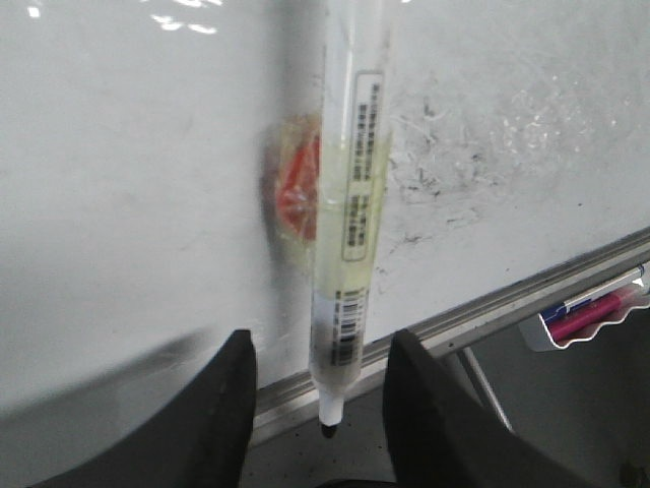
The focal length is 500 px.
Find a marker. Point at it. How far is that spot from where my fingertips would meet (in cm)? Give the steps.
Where the fingertips would meet: pixel (323, 365), depth ≈ 11.6 cm
Marker: pixel (355, 134), depth ≈ 10.8 cm
Ahead = object depth − fingertip depth = 10.8 − 11.6 = -0.8 cm
Right of the fingertips ≈ 0.7 cm
Down from the fingertips ≈ -5.2 cm
Total distance = √(ahead² + right² + down²) = √((-0.8)² + 0.7² + (-5.2)²) = 5.3 cm
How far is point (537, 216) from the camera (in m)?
0.20
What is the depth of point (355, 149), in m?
0.11
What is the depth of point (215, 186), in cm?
12.4
